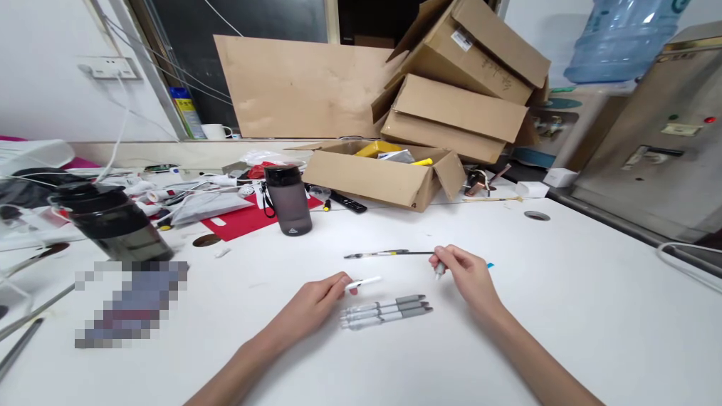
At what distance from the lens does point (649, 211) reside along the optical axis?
0.520 m

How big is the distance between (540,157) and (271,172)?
110.0 centimetres

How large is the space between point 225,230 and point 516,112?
3.353 ft

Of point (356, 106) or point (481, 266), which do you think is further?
point (356, 106)

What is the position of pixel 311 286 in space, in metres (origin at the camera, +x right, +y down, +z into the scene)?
(-0.069, 0.158, 0.342)

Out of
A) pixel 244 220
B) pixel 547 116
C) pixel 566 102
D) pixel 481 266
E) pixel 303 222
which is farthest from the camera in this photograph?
pixel 547 116

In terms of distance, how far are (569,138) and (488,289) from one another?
94.0cm

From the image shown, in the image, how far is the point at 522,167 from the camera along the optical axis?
3.178 ft

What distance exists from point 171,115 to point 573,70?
169.1cm

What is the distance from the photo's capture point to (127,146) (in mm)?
1369

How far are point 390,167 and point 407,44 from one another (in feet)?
2.283

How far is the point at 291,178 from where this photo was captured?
49.4 centimetres

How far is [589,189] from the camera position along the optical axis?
2.133 feet

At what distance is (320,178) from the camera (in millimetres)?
704

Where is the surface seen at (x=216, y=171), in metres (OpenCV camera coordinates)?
(-0.539, -0.158, 0.893)

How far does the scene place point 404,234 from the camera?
1.859 ft

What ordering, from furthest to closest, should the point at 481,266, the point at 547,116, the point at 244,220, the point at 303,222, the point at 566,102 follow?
the point at 547,116 > the point at 566,102 > the point at 244,220 > the point at 303,222 > the point at 481,266

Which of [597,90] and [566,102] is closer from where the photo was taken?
[597,90]

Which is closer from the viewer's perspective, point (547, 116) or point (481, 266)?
point (481, 266)

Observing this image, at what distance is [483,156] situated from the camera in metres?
0.786

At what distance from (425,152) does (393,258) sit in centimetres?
55.2

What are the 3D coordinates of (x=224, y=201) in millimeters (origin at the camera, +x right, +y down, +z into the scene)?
(-377, -6, 669)

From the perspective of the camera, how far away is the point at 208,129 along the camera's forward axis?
3.632 ft
